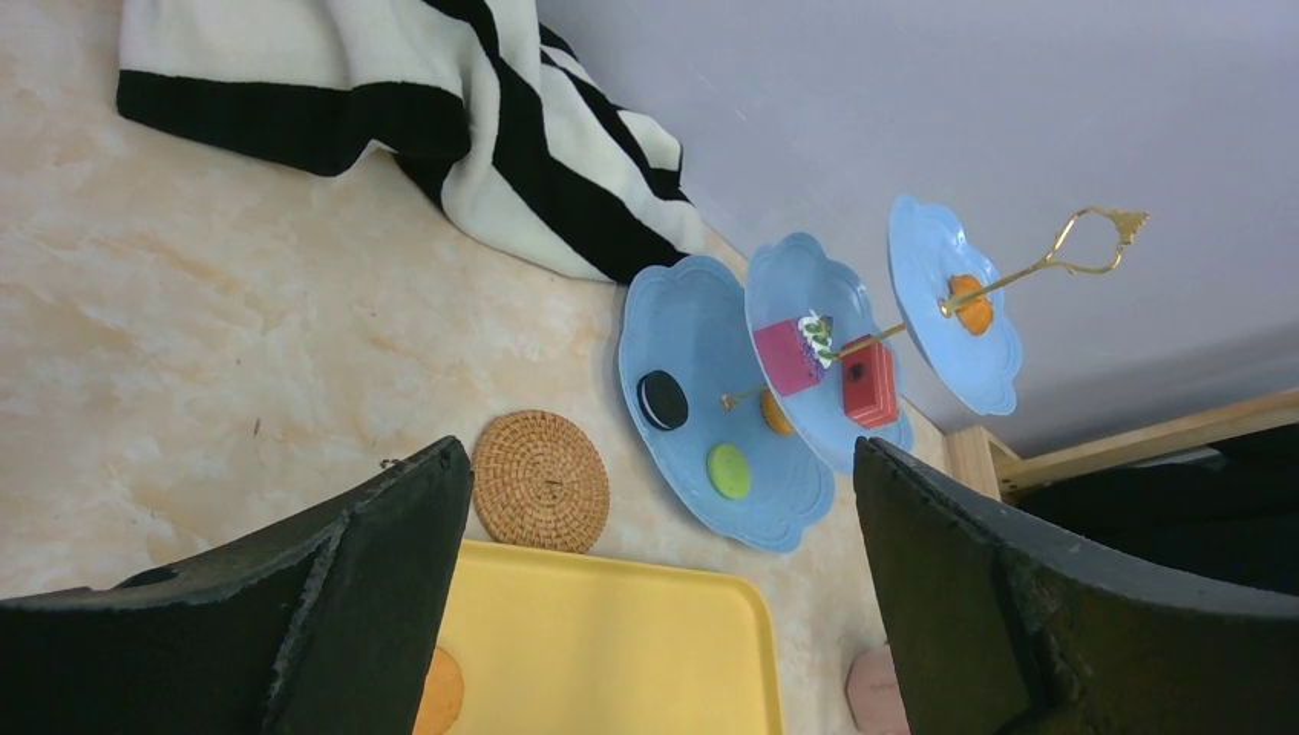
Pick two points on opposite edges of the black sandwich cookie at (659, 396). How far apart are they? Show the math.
True size ≈ 4.7 cm
Edges: (645, 375), (679, 426)
Size in pixels = √((679 - 645)² + (426 - 375)²) = 61 px
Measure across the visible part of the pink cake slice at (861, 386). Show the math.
True size ≈ 3.6 cm
Edges: (844, 389), (893, 382)
Size in pixels = √((893 - 844)² + (389 - 382)²) = 49 px
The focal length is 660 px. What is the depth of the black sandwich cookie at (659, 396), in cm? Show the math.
Depth = focal length · true size / size in pixels = 660 · 4.7 / 61 = 50.9 cm
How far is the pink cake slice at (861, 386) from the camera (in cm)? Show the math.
Depth = focal length · true size / size in pixels = 660 · 3.6 / 49 = 48.5 cm
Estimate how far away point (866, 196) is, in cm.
66.4
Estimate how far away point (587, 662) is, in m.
0.38
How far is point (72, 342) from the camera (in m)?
0.28
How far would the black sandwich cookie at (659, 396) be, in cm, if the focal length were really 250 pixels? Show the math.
Depth = focal length · true size / size in pixels = 250 · 4.7 / 61 = 19.3 cm
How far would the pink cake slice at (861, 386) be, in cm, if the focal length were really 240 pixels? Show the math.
Depth = focal length · true size / size in pixels = 240 · 3.6 / 49 = 17.6 cm
